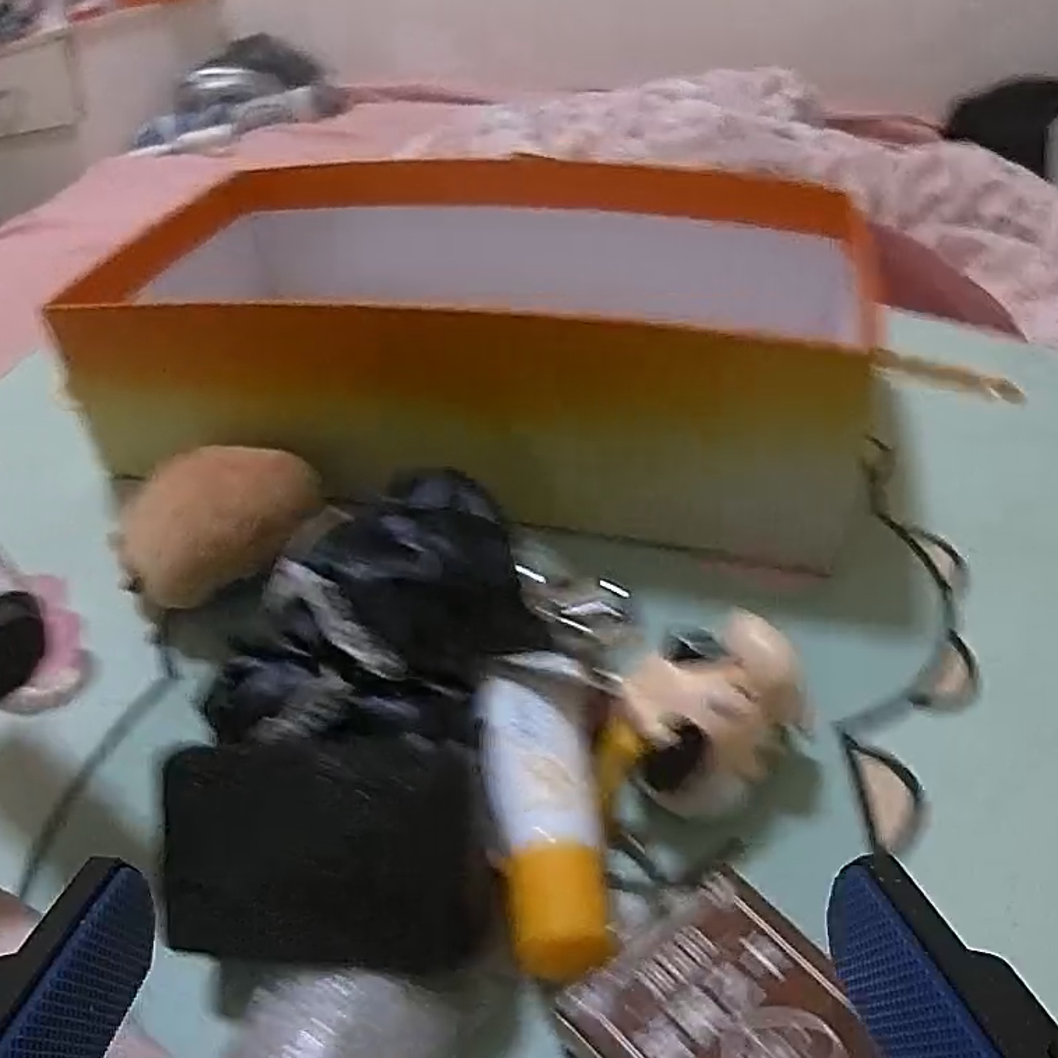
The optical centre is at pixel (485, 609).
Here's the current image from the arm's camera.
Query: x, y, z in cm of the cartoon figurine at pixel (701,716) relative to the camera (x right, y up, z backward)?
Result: [3.8, -1.8, -15.4]
